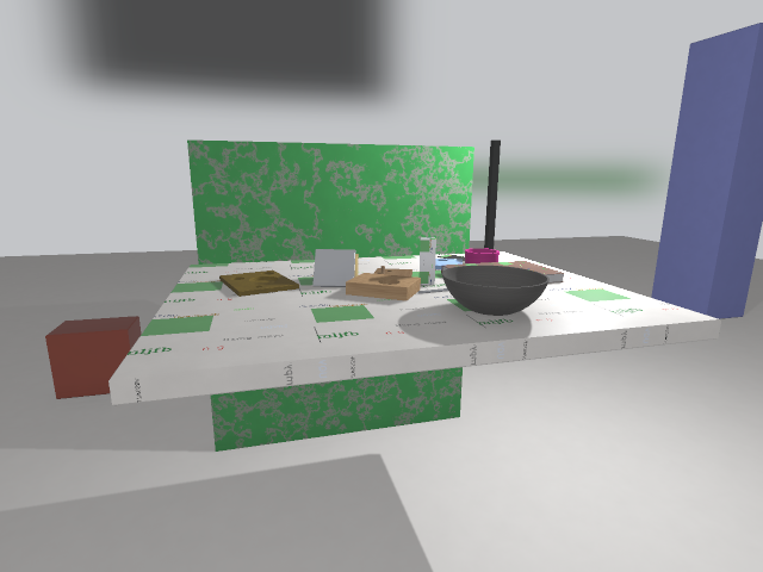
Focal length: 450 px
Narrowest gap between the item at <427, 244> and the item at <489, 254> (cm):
19.0 centimeters
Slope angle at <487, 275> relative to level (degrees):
64°
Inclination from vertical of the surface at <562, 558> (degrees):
90°
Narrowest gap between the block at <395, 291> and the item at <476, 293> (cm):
6.2 centimeters
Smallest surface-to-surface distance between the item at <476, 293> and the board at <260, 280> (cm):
26.0 centimeters
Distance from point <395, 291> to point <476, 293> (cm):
15.6 centimeters
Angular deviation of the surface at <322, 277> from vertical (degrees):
34°
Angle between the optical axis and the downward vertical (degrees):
76°
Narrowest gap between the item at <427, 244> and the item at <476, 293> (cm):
8.8 centimeters
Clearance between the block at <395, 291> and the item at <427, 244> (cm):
3.5 centimeters
